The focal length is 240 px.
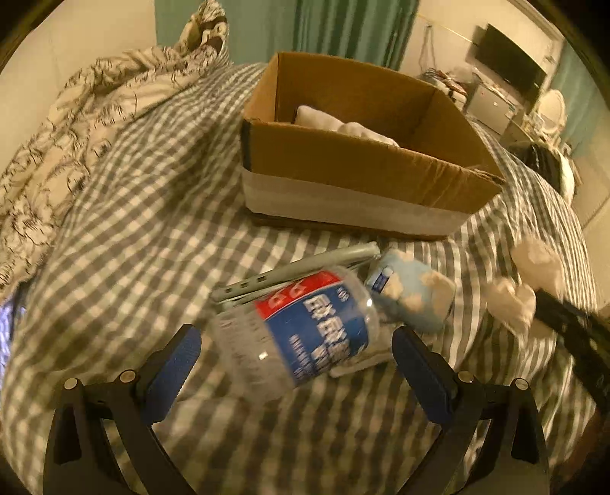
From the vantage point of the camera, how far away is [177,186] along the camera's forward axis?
0.731ft

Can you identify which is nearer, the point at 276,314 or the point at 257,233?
the point at 276,314

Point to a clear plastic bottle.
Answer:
(305, 327)

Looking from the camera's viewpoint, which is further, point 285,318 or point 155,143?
point 155,143

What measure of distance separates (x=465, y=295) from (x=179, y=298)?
24.6 centimetres

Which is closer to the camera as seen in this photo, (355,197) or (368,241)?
(355,197)

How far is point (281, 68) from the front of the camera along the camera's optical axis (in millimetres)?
213

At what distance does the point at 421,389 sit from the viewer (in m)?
0.074

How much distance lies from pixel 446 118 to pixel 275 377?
0.320m

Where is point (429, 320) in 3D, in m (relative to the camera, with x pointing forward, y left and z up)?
(0.156, -0.103, -0.046)

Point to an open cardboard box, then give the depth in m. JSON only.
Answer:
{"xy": [365, 167], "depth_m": 0.137}

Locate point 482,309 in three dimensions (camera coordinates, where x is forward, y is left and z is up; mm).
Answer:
(165, -175, -46)

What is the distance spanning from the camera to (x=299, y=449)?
111mm

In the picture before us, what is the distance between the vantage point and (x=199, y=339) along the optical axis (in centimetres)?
10.5

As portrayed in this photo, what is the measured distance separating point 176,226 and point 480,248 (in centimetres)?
31.2

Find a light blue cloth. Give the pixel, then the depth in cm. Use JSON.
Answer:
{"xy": [415, 297], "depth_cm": 16.3}

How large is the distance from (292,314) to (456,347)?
6.08 inches

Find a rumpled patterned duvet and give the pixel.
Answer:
(76, 133)

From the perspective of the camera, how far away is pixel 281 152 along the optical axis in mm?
134

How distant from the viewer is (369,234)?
0.224 meters

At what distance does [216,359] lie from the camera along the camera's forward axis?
14.5 cm
